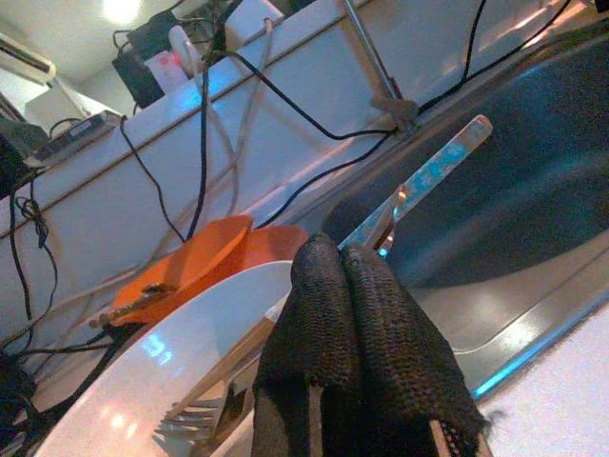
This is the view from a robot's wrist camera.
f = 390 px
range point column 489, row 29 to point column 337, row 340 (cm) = 72.8
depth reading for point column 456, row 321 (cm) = 20.9
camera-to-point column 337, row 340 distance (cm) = 6.2
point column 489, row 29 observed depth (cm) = 62.4
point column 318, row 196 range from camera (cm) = 55.7
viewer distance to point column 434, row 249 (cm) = 55.1
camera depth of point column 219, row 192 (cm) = 57.1
